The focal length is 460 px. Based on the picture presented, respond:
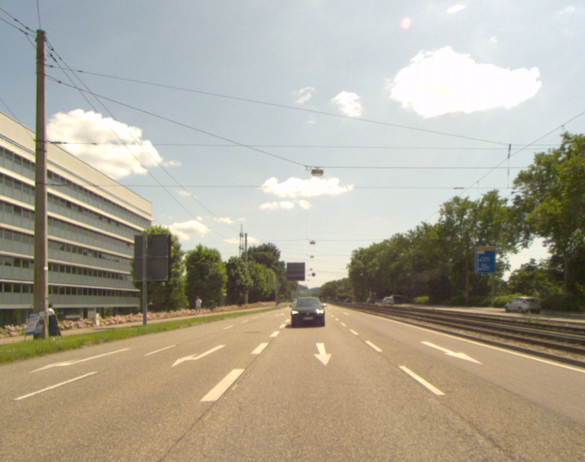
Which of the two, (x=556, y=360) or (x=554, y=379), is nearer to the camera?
(x=554, y=379)

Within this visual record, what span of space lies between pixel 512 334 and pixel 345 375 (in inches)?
479

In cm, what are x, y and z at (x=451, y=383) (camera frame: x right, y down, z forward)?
(297, 284, 817)

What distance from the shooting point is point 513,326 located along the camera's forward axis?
21.9 metres

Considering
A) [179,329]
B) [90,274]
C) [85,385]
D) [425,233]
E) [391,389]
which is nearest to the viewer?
[391,389]

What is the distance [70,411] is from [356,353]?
8.09 meters

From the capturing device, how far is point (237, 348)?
596 inches

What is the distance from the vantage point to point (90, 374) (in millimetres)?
10670

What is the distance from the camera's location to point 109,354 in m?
14.6

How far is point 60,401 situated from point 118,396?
943mm

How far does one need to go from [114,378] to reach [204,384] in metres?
2.53

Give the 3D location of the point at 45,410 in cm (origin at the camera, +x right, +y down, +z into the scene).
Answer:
(-392, 286, 707)

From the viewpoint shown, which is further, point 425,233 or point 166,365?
point 425,233

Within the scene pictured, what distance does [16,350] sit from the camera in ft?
47.4

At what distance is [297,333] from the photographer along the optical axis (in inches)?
831

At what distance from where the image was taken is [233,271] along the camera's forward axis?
6377 centimetres

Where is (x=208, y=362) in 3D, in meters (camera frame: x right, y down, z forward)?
(-2.22, 3.52, 11.92)

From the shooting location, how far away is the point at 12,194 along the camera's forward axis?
203 ft

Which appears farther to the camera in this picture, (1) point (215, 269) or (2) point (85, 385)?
(1) point (215, 269)

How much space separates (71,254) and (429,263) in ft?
186

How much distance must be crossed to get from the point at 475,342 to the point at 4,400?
43.5 feet

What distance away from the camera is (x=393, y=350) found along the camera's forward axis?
44.1ft

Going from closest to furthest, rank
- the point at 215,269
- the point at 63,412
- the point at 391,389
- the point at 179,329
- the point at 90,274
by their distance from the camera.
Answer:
the point at 63,412 → the point at 391,389 → the point at 179,329 → the point at 215,269 → the point at 90,274
